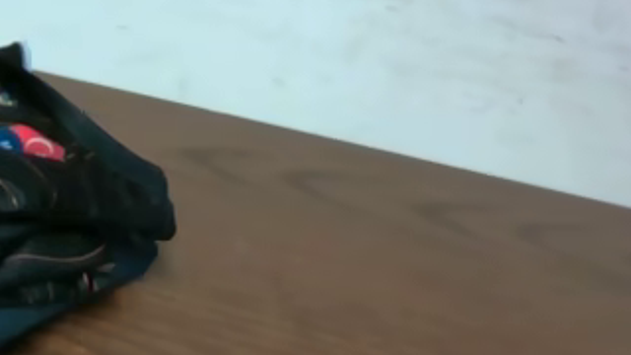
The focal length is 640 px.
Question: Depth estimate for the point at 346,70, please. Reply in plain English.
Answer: Depth: 60.6 cm.

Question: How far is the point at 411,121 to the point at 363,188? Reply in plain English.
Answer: Roughly 10.3 cm in a straight line.

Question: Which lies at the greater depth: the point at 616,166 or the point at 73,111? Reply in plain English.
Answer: The point at 616,166.

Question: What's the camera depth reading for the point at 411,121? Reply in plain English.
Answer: Around 63.1 cm.

